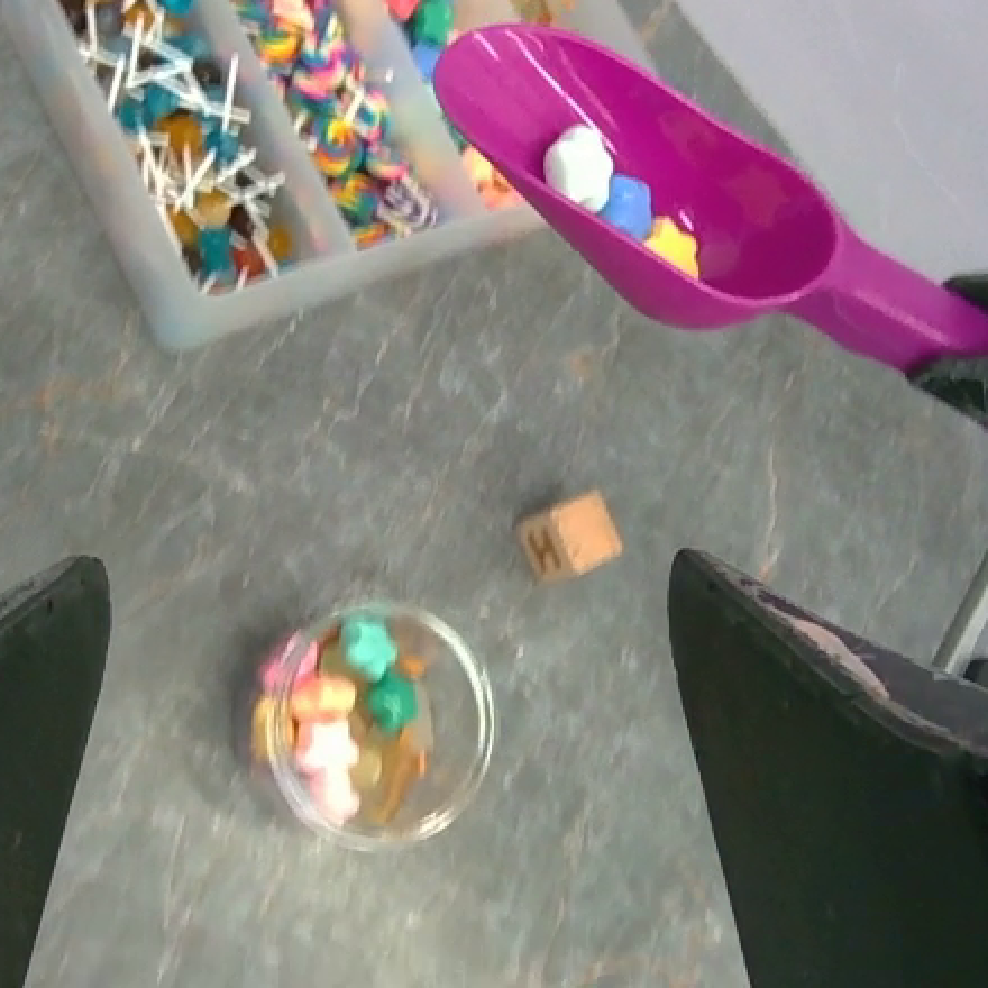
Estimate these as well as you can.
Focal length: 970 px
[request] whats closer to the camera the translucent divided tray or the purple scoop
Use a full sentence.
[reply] Of the translucent divided tray and the purple scoop, the lower depth value goes to the purple scoop.
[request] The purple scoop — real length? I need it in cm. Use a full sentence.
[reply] A ruler laid along the purple scoop would read about 16.4 cm.
